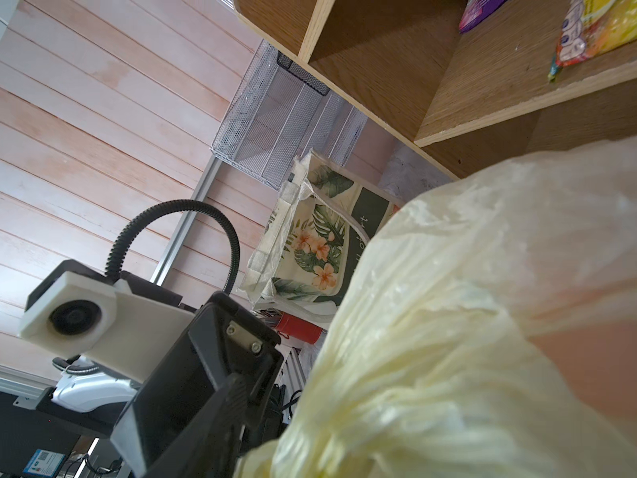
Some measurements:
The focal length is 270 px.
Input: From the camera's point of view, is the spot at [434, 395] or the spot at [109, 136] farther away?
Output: spot at [109, 136]
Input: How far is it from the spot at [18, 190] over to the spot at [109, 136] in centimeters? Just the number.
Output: 23.3
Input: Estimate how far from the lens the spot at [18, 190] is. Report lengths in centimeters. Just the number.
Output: 64.3
